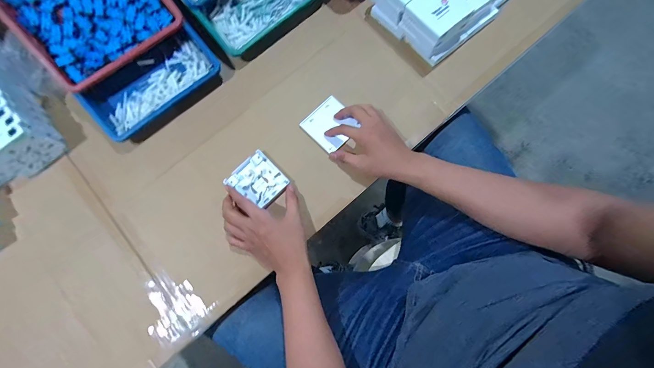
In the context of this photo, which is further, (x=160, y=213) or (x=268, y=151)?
(x=268, y=151)

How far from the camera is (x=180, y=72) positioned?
0.572 metres

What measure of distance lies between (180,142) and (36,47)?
26.9cm

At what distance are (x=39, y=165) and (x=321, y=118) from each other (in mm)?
520

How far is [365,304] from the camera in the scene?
1.508ft

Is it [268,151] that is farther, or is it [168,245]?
[268,151]

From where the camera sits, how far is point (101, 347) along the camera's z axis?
1.614 feet

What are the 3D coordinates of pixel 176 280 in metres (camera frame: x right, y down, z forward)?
(-0.258, 0.165, 0.512)

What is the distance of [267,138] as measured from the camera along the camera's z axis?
2.066 ft

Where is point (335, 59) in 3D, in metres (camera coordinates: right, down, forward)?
(0.016, -0.248, 0.594)

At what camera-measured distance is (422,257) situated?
18.03 inches

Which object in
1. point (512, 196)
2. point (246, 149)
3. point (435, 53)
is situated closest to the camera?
point (512, 196)

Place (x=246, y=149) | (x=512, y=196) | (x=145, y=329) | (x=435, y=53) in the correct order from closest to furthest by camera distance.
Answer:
(x=512, y=196) < (x=145, y=329) < (x=435, y=53) < (x=246, y=149)

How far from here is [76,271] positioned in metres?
0.520

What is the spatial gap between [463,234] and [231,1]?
0.602 metres

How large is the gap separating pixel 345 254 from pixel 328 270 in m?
0.228

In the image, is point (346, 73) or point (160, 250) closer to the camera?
point (160, 250)

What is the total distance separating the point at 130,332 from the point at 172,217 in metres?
0.197

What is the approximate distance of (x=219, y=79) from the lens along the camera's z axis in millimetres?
590

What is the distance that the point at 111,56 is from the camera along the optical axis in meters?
0.530

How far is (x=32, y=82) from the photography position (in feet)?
1.891

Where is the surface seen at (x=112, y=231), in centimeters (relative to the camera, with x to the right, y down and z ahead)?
(-38.4, 8.4, 53.4)

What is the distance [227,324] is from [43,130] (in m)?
0.474
